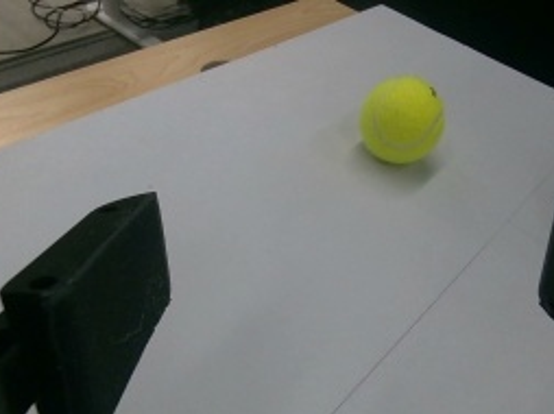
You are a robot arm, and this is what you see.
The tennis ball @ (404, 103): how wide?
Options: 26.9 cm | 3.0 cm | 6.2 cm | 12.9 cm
6.2 cm
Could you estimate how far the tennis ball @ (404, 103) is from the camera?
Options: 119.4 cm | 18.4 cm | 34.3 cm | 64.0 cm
34.3 cm
